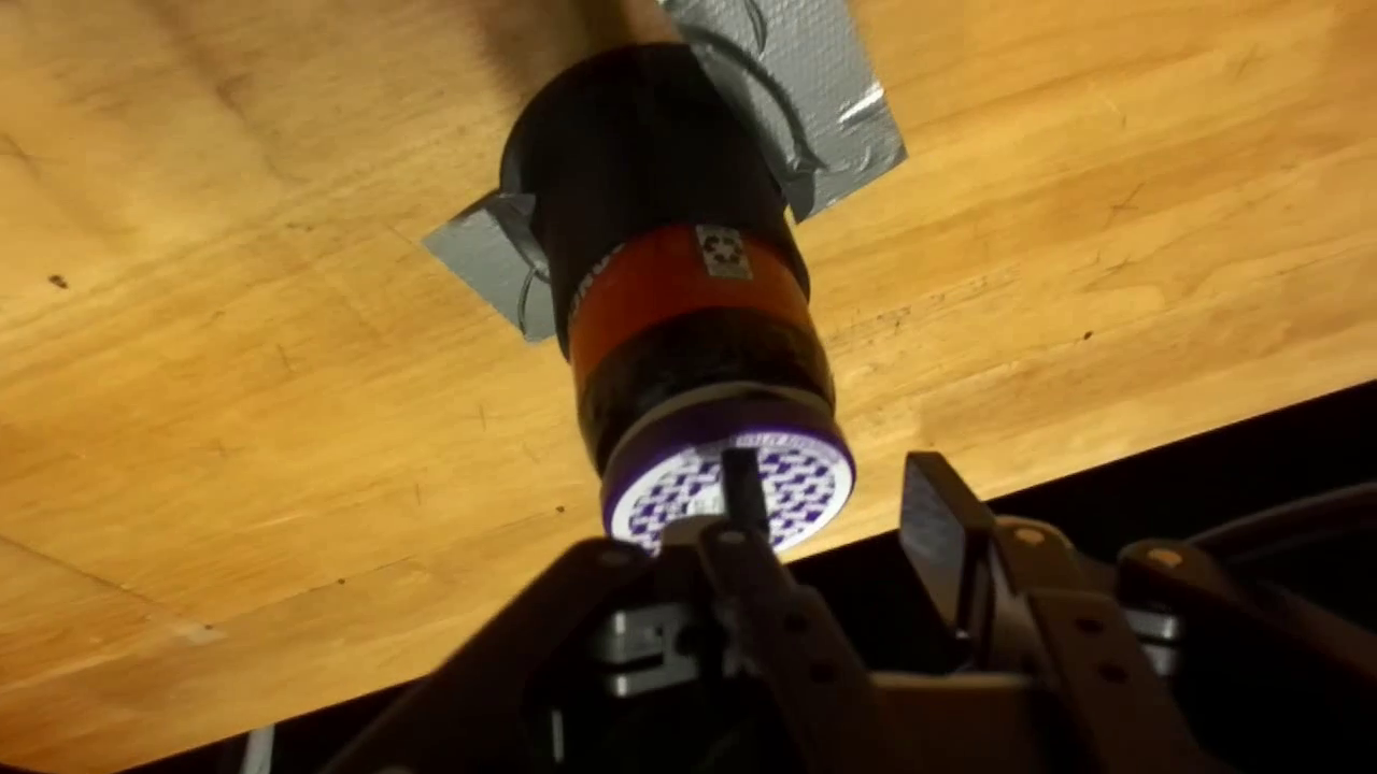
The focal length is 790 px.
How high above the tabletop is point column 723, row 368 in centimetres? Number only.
11.8

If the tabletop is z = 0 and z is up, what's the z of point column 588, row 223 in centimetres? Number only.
5.4

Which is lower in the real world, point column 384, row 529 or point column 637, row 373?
point column 384, row 529

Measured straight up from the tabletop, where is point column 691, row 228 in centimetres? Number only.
7.0

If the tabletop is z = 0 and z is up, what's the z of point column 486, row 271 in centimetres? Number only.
0.0

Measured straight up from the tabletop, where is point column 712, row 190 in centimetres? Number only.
5.5

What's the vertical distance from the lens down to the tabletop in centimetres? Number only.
23.8

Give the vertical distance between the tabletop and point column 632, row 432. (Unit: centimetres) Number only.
12.6

